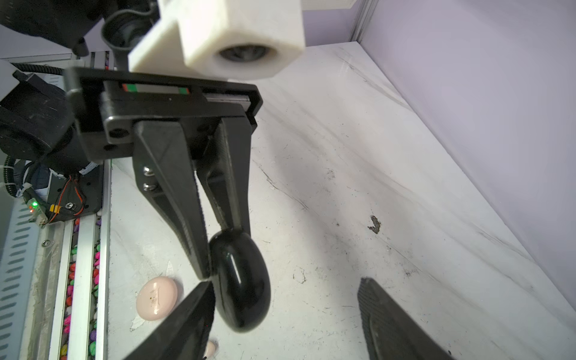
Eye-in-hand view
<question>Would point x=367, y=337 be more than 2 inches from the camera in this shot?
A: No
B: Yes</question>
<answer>B</answer>
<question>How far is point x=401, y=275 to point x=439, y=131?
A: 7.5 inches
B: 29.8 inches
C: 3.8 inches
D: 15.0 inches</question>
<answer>D</answer>
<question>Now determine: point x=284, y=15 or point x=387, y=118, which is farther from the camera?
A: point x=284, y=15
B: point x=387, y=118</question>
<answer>B</answer>
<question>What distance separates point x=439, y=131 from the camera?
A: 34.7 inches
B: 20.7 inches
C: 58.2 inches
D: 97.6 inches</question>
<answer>B</answer>
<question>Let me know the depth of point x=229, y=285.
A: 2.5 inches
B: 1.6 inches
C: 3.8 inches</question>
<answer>C</answer>
